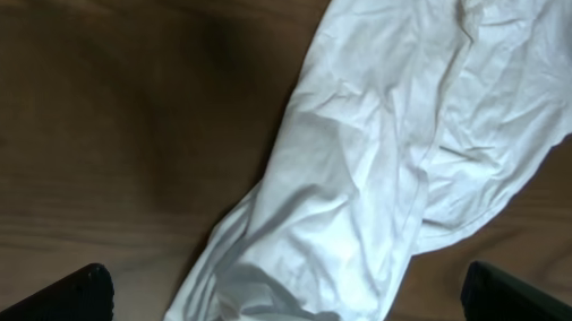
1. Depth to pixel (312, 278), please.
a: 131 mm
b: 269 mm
b: 269 mm
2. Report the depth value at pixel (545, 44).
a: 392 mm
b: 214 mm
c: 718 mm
a: 392 mm
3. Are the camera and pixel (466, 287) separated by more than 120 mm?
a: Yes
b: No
b: No
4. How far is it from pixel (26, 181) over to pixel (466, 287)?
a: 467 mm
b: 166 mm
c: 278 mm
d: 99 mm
c: 278 mm
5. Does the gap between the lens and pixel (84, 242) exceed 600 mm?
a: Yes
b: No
b: No
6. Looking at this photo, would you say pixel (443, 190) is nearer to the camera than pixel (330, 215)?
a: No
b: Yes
a: No
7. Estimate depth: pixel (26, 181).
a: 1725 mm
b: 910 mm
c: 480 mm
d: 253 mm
d: 253 mm
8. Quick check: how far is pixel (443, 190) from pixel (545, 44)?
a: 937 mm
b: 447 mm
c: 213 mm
c: 213 mm
